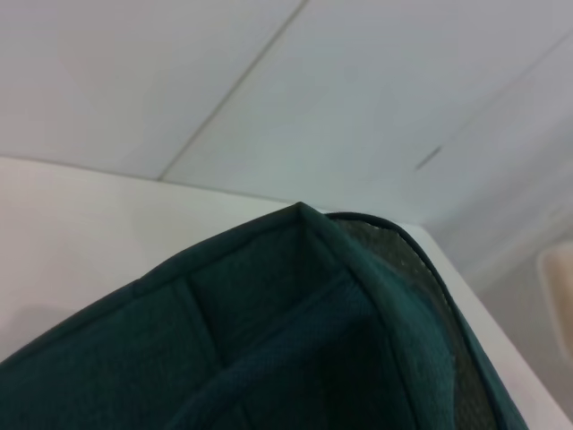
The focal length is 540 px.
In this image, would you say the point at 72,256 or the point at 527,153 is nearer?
the point at 72,256

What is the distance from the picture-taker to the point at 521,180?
992mm

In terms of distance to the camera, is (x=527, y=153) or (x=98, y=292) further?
(x=527, y=153)

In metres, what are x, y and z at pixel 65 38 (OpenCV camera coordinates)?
(-0.135, -0.112, 0.345)

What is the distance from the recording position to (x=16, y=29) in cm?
32.5

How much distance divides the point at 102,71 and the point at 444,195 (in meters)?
0.63

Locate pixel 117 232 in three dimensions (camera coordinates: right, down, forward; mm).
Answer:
(-128, 12, 431)

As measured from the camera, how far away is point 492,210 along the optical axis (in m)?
1.06

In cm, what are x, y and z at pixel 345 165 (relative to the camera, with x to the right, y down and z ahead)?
(7.6, -6.2, 64.5)

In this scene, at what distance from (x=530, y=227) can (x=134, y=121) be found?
45.52 inches

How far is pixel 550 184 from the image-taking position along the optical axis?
110.3 cm

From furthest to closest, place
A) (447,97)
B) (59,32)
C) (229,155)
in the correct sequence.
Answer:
(447,97), (229,155), (59,32)

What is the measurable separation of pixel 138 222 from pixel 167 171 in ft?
0.22

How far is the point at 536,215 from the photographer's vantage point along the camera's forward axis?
1.25m

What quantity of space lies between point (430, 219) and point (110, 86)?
67.5 centimetres

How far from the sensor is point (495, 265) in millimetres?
1516

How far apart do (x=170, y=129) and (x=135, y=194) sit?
0.07m

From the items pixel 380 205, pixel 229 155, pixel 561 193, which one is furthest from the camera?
pixel 561 193

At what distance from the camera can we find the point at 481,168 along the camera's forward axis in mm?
853

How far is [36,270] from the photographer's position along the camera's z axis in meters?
0.36

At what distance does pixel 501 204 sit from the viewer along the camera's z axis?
3.478 feet

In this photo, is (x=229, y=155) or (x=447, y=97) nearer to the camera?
(x=229, y=155)

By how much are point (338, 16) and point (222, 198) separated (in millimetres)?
223
